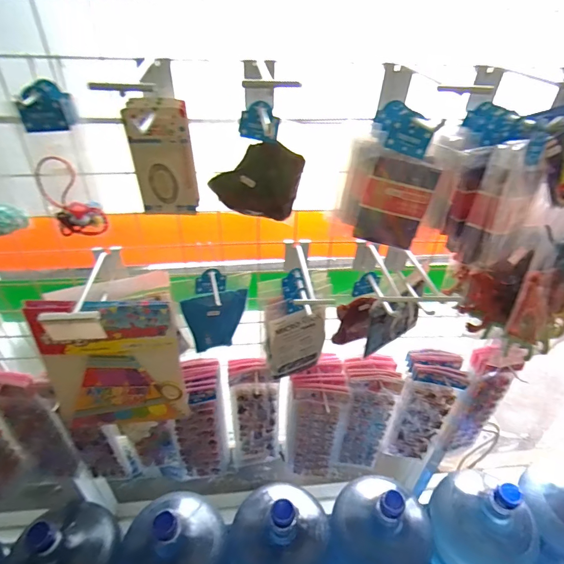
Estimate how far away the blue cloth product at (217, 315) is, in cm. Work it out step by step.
Opposite edges: (212, 268), (212, 348)
Physical span ≈ 13.1 cm
Span in the image = 348 - 268 = 80 px
Focal length ≈ 390 px
Distance = focal length · physical span / span in the image = 390 · 13.1 / 80 = 63.9 cm
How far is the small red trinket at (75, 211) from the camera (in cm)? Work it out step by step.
Opposite edges: (41, 158), (93, 236)
Physical span ≈ 11.4 cm
Span in the image = √((93 - 41)² + (236 - 158)²) = 94 px
Distance = focal length · physical span / span in the image = 390 · 11.4 / 94 = 47.3 cm
